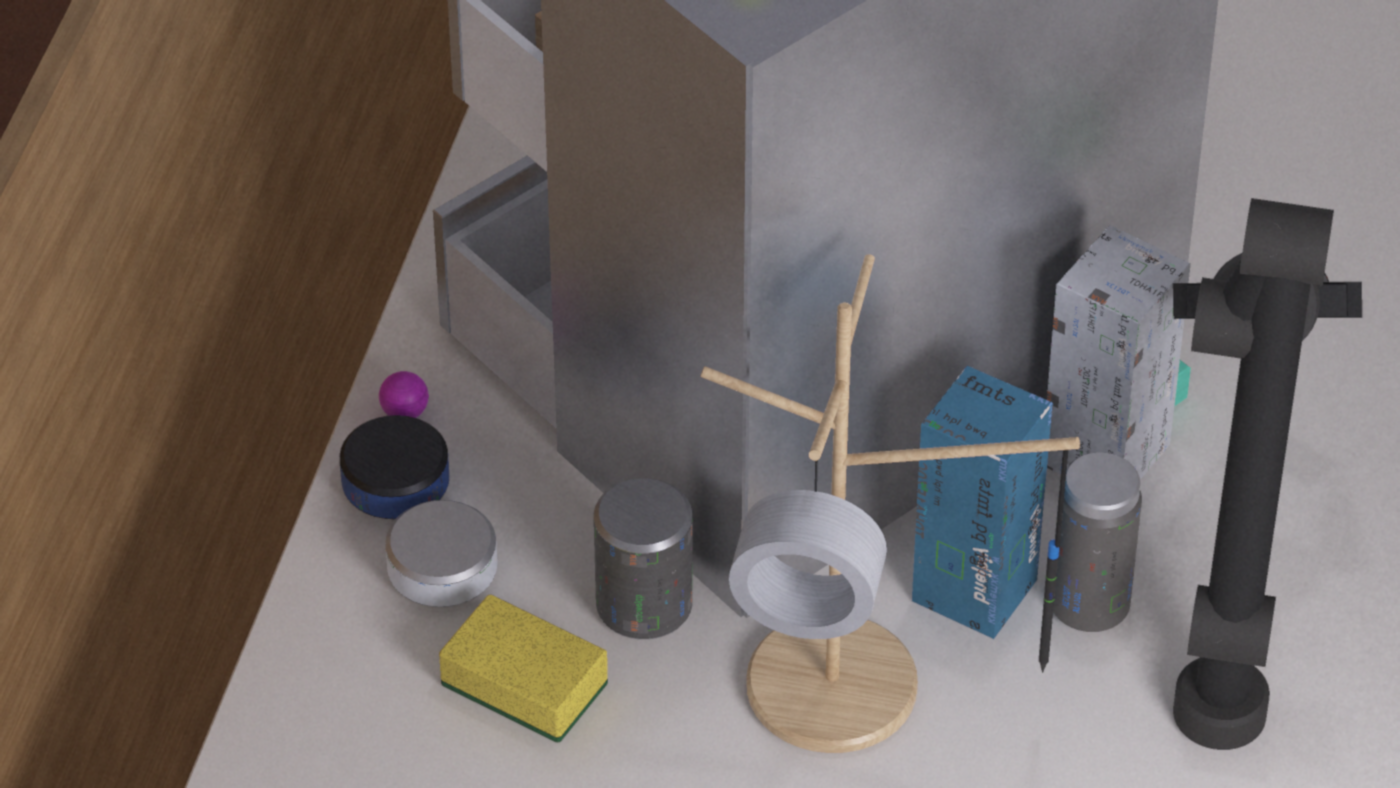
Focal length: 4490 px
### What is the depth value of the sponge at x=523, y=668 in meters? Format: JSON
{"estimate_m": 3.3}

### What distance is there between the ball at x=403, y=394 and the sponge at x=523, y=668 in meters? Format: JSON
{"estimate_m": 0.3}

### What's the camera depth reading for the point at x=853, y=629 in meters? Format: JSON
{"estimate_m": 3.1}

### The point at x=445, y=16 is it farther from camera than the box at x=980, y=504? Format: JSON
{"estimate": true}

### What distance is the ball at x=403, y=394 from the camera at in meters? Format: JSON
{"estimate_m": 3.5}

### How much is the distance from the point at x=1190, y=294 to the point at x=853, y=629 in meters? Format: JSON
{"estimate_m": 0.4}

